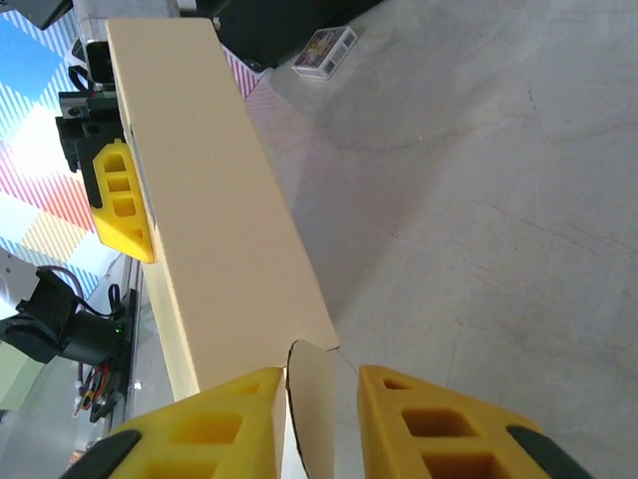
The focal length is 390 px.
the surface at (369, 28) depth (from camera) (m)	0.440
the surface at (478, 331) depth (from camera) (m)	0.186
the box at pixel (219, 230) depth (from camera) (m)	0.119
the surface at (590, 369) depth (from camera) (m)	0.147
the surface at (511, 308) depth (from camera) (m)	0.180
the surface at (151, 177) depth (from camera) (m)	0.122
